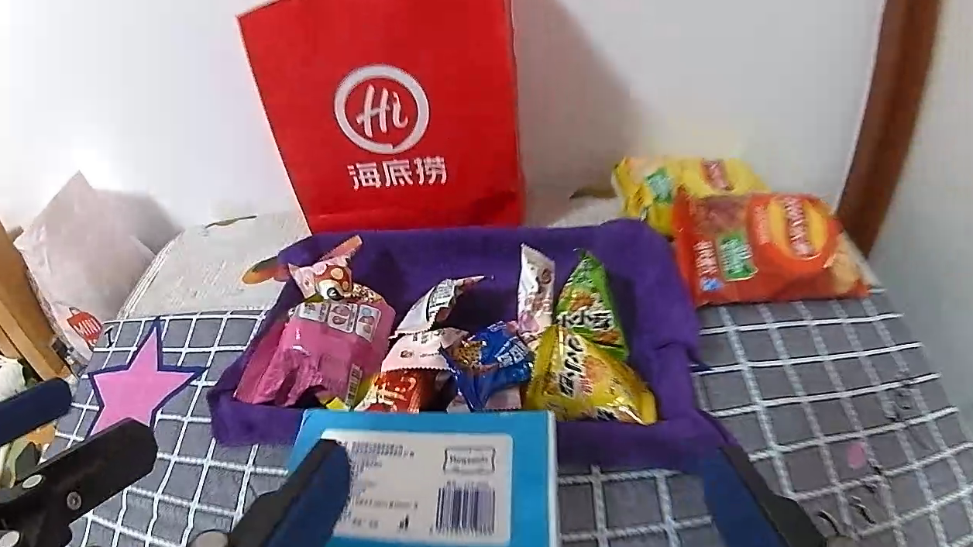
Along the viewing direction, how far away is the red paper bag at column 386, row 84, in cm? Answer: 34.7 centimetres
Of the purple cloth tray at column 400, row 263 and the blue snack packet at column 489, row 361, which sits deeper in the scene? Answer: the purple cloth tray
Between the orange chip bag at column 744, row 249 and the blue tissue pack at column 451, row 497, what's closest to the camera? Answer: the blue tissue pack
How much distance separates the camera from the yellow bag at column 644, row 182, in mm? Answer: 455 millimetres
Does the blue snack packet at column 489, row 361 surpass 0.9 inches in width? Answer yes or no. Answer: yes
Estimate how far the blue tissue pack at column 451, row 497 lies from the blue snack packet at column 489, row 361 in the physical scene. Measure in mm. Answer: 104 millimetres
